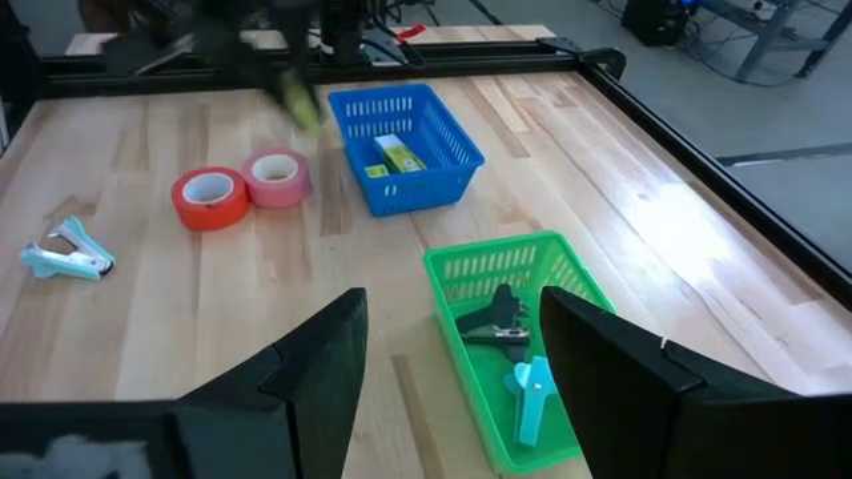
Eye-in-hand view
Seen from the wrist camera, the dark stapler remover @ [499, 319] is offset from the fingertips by 4.1cm right.
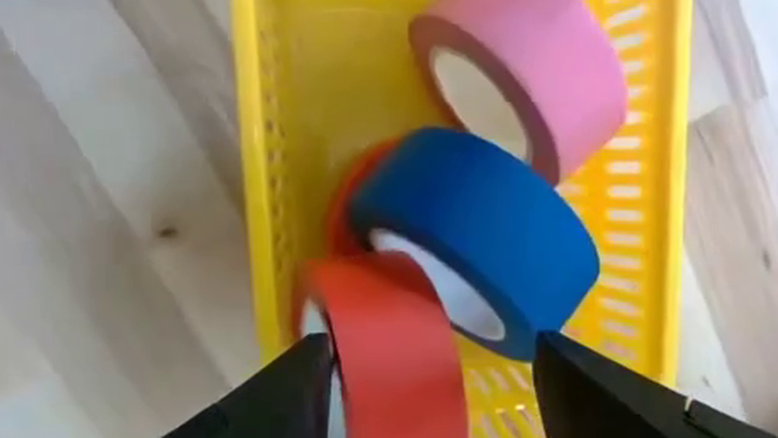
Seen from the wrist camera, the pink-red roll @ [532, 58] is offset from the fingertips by 2.0cm right.
